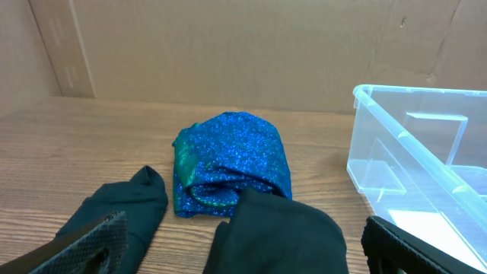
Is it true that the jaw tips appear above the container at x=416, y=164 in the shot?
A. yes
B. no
B. no
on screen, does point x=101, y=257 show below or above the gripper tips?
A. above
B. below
B. below
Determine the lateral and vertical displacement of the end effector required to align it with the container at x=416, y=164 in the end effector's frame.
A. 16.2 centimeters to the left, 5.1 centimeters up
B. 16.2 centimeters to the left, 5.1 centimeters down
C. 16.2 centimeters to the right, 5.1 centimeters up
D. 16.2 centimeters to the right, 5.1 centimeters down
D. 16.2 centimeters to the right, 5.1 centimeters down
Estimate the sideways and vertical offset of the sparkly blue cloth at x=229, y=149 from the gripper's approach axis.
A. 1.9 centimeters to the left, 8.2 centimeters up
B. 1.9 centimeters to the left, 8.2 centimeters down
B. 1.9 centimeters to the left, 8.2 centimeters down
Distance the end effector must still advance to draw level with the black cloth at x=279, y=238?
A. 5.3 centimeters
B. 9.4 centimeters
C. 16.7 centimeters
B. 9.4 centimeters
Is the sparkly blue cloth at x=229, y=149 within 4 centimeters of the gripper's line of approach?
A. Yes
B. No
B. No
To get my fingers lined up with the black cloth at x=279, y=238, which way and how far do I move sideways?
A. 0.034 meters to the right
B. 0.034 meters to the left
A. 0.034 meters to the right
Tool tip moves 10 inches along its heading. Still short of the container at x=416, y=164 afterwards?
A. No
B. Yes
A. No
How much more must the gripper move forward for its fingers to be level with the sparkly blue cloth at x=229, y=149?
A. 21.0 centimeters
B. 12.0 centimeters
A. 21.0 centimeters
